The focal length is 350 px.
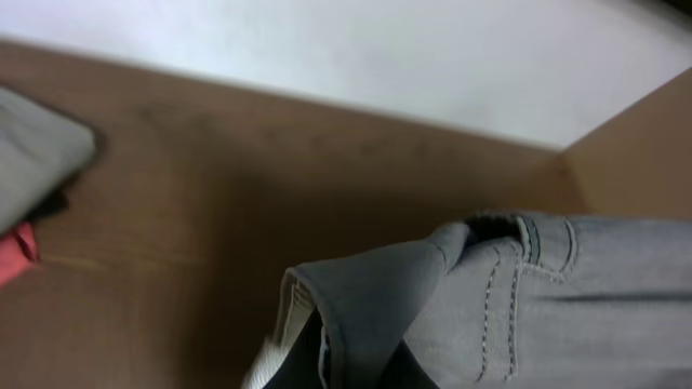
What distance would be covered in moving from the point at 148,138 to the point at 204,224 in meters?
0.161

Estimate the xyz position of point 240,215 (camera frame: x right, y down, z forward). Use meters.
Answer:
(-0.164, 0.031, 0.534)

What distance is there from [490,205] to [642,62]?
431 mm

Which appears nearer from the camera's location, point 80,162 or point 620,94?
point 80,162

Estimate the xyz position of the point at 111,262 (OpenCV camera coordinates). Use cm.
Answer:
(-29.7, 8.4, 43.6)

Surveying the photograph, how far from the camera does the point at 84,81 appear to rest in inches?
20.77

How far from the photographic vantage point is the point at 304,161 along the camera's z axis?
24.69 inches

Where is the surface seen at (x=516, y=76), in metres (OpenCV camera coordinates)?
(0.348, -0.246, 0.723)

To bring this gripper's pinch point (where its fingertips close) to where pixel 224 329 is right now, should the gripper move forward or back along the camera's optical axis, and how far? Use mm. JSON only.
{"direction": "forward", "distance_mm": 359}

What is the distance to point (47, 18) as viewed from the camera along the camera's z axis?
0.495 m

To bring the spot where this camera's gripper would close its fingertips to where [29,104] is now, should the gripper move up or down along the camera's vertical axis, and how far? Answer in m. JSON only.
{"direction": "up", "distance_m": 0.136}

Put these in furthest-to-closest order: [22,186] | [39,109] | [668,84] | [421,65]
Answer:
1. [668,84]
2. [421,65]
3. [39,109]
4. [22,186]

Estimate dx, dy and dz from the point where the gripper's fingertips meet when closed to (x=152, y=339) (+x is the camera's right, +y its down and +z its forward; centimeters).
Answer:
(-23.4, 14.0, 32.3)

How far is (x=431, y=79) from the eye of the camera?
702 millimetres

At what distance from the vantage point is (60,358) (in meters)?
0.377

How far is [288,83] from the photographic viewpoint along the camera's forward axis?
663 mm

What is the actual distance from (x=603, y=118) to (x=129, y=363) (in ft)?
3.654

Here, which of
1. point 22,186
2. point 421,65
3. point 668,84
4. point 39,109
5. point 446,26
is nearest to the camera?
point 22,186

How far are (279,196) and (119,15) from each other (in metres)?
0.349

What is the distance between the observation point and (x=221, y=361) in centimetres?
43.7

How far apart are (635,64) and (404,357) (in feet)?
3.106

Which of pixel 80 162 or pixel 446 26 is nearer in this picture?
pixel 80 162

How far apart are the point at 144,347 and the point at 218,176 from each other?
25.2cm

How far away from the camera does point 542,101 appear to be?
807mm

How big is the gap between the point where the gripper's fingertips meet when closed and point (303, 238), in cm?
47.1

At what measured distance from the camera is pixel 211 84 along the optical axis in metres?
0.619

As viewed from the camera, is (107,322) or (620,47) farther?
(620,47)
